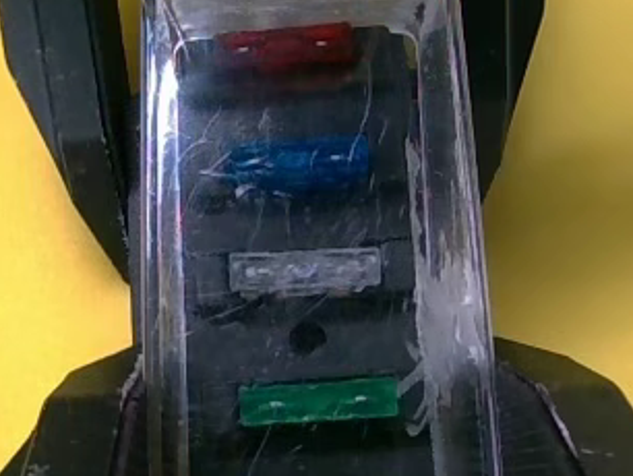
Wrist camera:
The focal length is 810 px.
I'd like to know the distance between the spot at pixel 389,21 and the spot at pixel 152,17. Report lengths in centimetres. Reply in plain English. The 3D distance between the spot at pixel 389,21 and the spot at pixel 152,17 comes to 2.9 cm.
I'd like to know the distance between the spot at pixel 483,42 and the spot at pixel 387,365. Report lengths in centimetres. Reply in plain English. The 3D distance between the spot at pixel 483,42 and the spot at pixel 387,365 comes to 5.1 cm.
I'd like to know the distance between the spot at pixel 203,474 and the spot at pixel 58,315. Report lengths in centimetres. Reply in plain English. The 3D distance between the spot at pixel 203,474 and the spot at pixel 58,315 comes to 5.3 cm.
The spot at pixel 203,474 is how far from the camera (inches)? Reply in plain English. The z-distance from the camera to the spot at pixel 203,474 is 3.5 in.
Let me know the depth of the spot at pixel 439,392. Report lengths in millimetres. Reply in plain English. The camera sees the spot at pixel 439,392 at a depth of 92 mm.
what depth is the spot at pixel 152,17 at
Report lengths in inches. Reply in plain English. From the lens, the spot at pixel 152,17 is about 3.8 in away.
